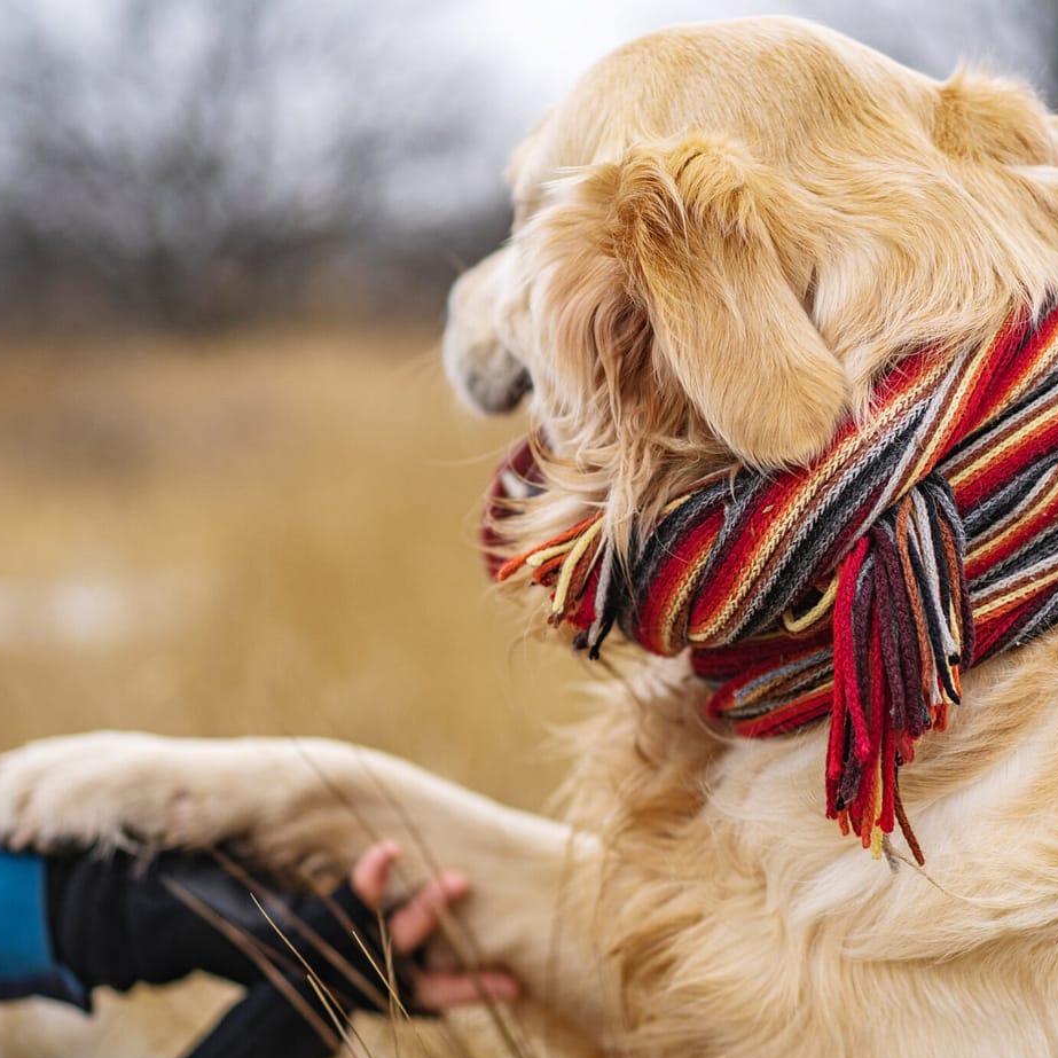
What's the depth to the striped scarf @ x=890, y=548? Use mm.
441 mm
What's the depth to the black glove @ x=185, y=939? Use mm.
575 mm
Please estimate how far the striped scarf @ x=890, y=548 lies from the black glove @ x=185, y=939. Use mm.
326 mm
